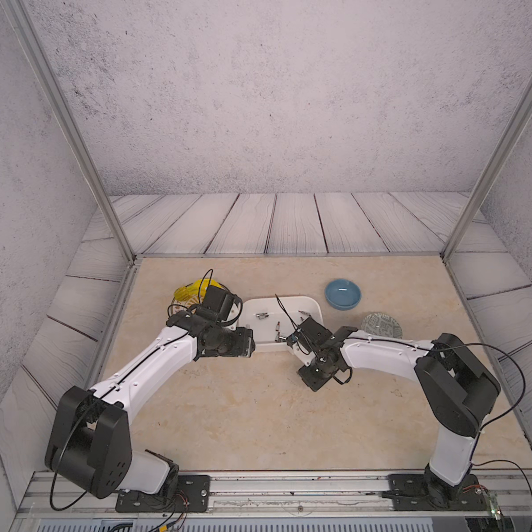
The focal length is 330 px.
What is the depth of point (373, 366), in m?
0.61
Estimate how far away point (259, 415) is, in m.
0.86
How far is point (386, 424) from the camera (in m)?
0.84
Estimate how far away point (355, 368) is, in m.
0.65
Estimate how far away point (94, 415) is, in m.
0.46
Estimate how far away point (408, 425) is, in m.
0.84
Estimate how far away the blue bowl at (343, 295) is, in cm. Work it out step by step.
Edge pixels: (325, 295), (361, 295)
Physical size: about 11.5 cm
Apparent size = 361 - 325 = 36 px
Distance from the camera = focal length * physical size / apparent size = 330 * 11.5 / 36 = 105.4 cm
